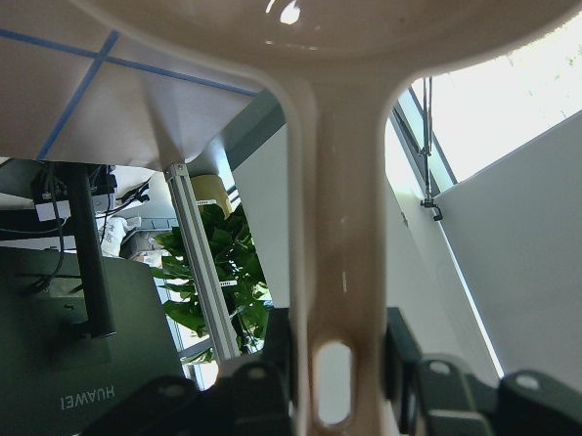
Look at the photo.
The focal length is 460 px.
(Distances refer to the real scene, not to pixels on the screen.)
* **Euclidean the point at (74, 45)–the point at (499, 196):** 1.47 metres
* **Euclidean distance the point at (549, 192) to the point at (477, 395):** 1.56 metres
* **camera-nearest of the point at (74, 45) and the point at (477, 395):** the point at (477, 395)
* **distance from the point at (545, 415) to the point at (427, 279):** 1.63 metres
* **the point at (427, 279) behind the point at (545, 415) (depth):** 1.56 metres
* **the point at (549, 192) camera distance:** 1.43 metres
